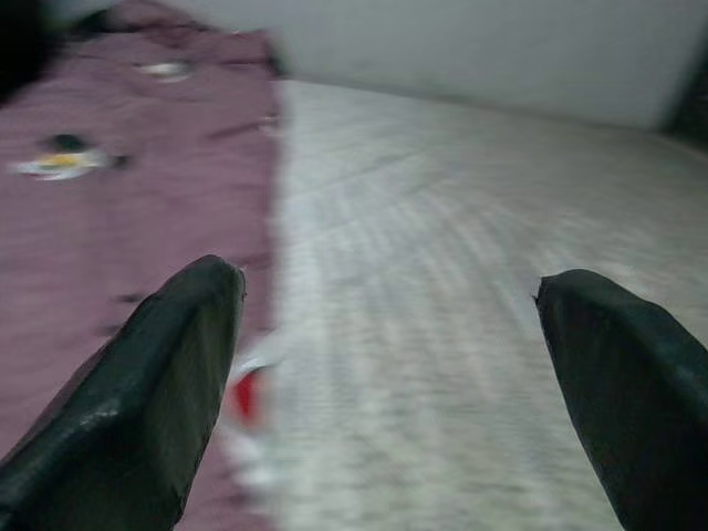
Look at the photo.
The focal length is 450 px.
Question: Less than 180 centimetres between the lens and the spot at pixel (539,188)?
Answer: Yes.

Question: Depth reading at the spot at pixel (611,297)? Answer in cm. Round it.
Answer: 8 centimetres, roughly.

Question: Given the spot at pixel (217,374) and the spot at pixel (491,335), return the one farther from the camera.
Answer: I'd go with the spot at pixel (491,335).

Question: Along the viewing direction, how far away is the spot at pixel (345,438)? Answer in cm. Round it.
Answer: Maybe 30 centimetres.

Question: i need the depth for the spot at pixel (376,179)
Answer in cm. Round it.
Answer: Close to 70 centimetres.

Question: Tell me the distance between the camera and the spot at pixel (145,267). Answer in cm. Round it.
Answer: Maybe 37 centimetres.

